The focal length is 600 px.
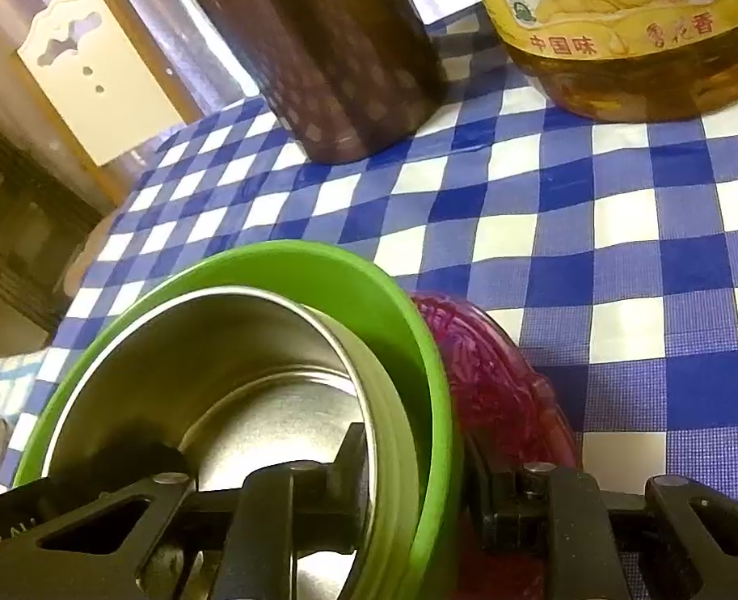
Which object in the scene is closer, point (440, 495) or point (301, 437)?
point (440, 495)

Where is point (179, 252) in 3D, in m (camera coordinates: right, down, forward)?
(-0.131, -0.032, 0.401)

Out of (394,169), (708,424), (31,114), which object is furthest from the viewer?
(31,114)

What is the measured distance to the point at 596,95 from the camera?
0.259 metres

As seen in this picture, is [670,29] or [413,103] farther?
[413,103]

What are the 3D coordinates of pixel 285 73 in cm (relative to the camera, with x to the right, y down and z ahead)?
(-5.0, -13.1, 33.3)

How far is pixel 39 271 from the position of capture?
1.919 meters

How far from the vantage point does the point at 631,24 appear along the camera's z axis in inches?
8.36

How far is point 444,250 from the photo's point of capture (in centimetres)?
27.5

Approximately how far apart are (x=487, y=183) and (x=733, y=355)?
0.152 m

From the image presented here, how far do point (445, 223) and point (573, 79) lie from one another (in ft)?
0.305

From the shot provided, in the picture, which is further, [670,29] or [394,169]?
[394,169]

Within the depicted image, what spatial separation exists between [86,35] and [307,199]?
1059 mm

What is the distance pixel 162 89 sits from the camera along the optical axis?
1156 millimetres

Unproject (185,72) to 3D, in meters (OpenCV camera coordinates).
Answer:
(-0.472, -0.570, 1.407)

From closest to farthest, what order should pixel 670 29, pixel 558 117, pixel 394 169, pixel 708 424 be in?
pixel 708 424 < pixel 670 29 < pixel 558 117 < pixel 394 169

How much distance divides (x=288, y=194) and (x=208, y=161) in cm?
13.6

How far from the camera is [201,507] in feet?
0.300

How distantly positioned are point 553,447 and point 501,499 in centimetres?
4.5

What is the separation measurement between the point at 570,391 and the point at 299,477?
0.128 metres

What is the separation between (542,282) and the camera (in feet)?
0.772

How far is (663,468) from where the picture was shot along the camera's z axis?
0.542 ft

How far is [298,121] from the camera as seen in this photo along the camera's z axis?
36.1cm
